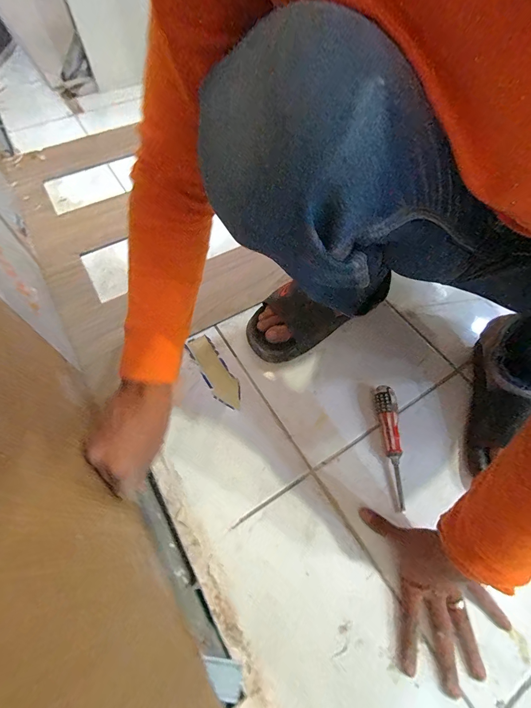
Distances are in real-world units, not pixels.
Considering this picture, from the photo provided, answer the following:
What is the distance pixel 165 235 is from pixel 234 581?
0.418 metres

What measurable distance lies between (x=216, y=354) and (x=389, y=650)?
446 millimetres

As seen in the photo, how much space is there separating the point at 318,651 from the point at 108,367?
482 mm

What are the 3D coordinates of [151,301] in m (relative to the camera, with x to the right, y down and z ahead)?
(-0.130, -0.059, 0.368)

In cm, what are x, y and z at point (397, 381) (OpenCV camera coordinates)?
(22.1, 4.7, 54.4)

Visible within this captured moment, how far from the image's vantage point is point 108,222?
28.23 inches

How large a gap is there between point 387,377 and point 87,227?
27.20 inches

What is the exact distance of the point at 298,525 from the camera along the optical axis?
43.1 centimetres

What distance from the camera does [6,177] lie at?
80.1cm

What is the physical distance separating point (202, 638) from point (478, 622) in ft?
1.036

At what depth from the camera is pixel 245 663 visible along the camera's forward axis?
35.9 centimetres

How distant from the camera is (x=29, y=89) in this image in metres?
1.065

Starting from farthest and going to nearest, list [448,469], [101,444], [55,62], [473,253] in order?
[55,62]
[448,469]
[473,253]
[101,444]

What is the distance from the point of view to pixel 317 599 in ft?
1.288

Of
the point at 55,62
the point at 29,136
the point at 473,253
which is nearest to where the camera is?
the point at 473,253

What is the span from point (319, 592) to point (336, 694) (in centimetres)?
8.9

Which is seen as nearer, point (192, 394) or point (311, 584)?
point (311, 584)

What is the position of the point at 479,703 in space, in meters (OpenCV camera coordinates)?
(0.229, 0.374, 0.347)

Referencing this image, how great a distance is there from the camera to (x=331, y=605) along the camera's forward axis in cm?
39.0

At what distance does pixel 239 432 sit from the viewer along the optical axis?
0.490 meters

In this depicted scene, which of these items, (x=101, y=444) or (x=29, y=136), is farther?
(x=29, y=136)

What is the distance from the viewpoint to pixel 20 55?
1209 millimetres

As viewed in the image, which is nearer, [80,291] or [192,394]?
[192,394]
